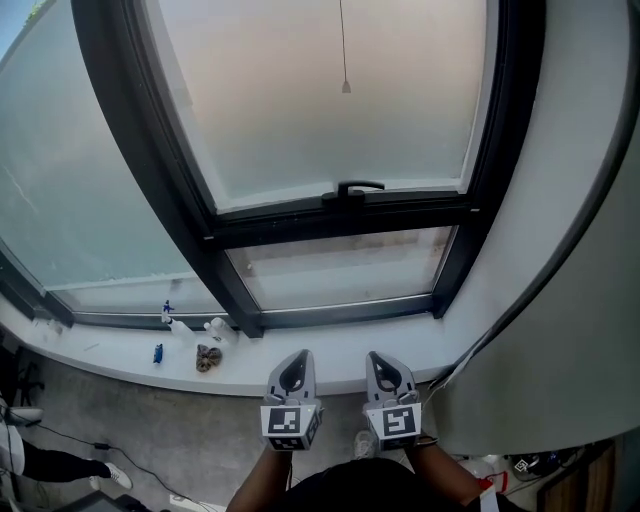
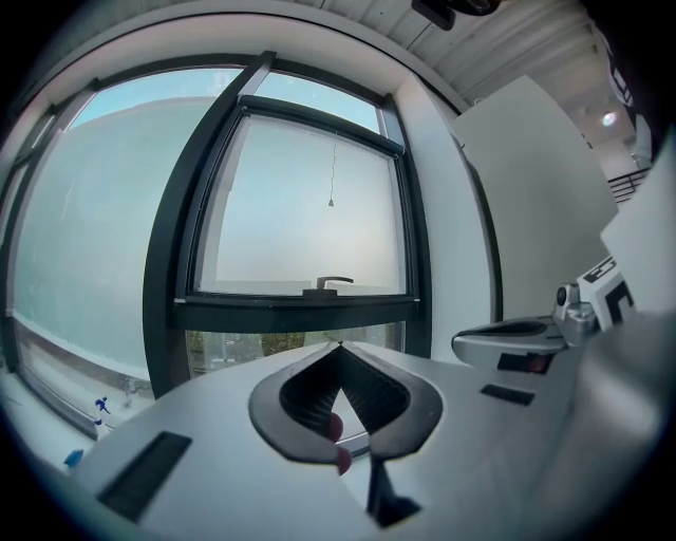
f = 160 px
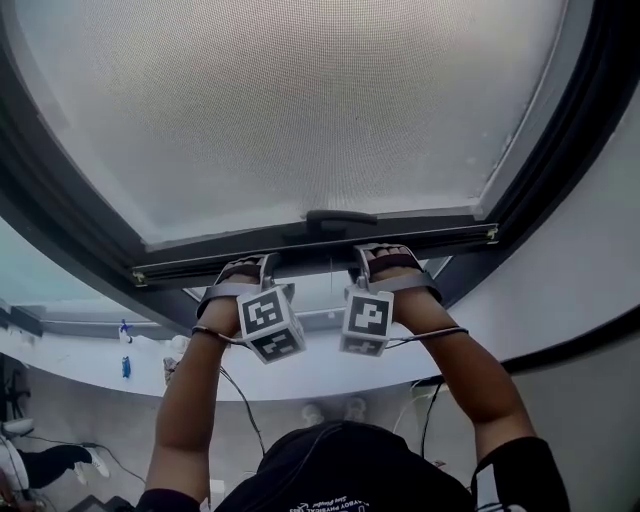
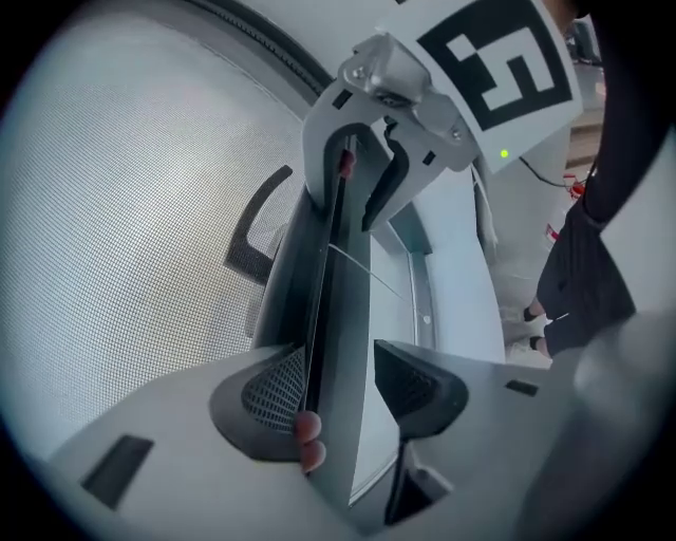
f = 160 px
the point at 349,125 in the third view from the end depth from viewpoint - 61 centimetres
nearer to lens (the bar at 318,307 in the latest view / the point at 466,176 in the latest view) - The bar at 318,307 in the latest view
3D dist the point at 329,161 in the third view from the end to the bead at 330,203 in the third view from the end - 22 centimetres
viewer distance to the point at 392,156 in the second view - 74 centimetres
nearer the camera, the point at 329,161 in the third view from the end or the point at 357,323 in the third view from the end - The point at 357,323 in the third view from the end
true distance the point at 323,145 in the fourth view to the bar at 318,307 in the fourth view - 11 centimetres
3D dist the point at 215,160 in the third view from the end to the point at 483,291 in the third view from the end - 99 centimetres
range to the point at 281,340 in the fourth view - 8 centimetres
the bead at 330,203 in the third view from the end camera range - 59 centimetres
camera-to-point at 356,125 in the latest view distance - 8 centimetres
